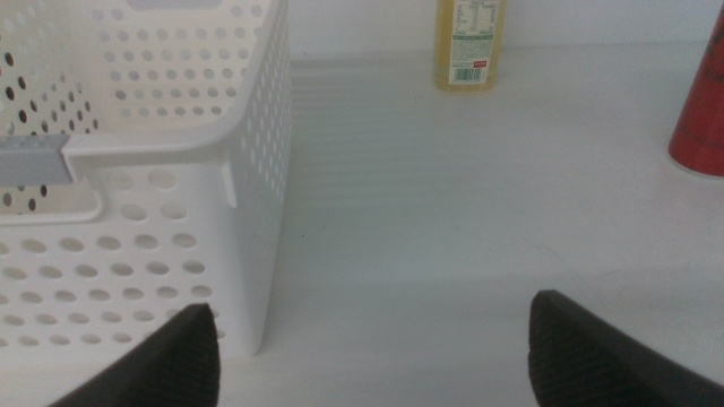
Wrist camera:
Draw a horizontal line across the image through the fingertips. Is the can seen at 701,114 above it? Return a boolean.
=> True.
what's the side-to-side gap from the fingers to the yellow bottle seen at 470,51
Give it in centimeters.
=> 9.9cm right, approximately.
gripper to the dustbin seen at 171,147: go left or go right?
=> left
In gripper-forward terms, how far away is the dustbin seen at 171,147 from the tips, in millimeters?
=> 71mm ahead.
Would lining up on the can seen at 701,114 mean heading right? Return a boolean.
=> True
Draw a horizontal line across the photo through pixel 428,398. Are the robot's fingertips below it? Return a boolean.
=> False.
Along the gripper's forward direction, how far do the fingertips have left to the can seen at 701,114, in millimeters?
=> 267mm or so.
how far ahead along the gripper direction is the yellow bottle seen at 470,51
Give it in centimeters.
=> Around 40.6cm forward.
